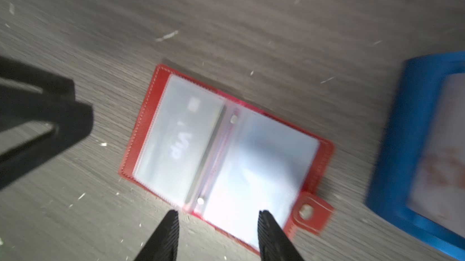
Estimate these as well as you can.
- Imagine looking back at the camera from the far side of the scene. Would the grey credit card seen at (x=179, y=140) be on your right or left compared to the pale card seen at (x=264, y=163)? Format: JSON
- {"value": "right"}
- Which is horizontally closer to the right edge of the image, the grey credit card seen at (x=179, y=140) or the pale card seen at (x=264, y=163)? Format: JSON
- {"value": "the pale card"}
